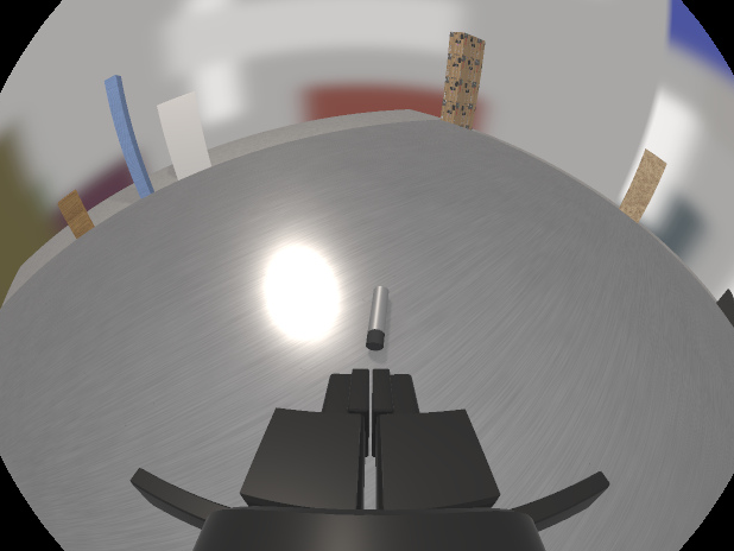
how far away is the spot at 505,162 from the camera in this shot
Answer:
40.0 centimetres
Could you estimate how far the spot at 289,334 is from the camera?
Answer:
15.7 centimetres
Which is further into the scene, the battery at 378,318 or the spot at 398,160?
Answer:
the spot at 398,160
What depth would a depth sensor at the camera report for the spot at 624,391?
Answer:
11.2 centimetres
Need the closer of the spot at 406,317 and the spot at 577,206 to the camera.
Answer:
the spot at 406,317
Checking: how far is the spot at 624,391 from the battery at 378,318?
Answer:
20.6 centimetres
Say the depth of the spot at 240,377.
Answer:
13.5 centimetres
